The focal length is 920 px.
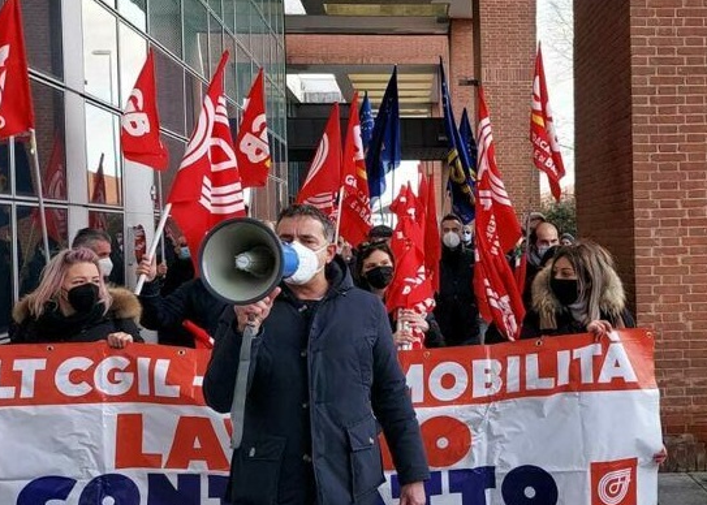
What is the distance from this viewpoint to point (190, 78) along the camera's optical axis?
12.3m

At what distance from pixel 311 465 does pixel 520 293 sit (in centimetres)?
416

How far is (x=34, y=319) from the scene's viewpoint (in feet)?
14.4

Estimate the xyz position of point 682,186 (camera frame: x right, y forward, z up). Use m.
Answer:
(2.53, 7.11, 0.50)

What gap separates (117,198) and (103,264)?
3704 millimetres

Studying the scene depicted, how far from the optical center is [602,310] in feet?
15.7

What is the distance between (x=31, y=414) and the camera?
4.25m

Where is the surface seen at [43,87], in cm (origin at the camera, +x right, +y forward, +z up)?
(-241, 717, 128)

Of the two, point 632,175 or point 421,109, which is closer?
point 632,175

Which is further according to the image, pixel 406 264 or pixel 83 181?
pixel 83 181

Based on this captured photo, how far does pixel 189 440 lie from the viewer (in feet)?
14.3

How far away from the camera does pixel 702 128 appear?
7.13 meters

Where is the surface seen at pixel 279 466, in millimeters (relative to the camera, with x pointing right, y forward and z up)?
(-237, 2943, -684)

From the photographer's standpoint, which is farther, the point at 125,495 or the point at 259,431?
the point at 125,495

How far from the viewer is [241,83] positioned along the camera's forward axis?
645 inches

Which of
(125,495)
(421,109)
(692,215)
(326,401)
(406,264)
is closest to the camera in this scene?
(326,401)

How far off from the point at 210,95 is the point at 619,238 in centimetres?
356

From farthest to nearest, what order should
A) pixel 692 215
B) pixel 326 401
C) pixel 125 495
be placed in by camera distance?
pixel 692 215
pixel 125 495
pixel 326 401

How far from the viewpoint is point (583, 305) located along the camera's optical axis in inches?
189

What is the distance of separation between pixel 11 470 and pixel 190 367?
0.93 m

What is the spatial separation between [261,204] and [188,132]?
5.53m

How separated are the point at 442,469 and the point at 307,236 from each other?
6.34ft

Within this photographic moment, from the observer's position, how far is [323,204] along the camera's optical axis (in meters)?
8.14
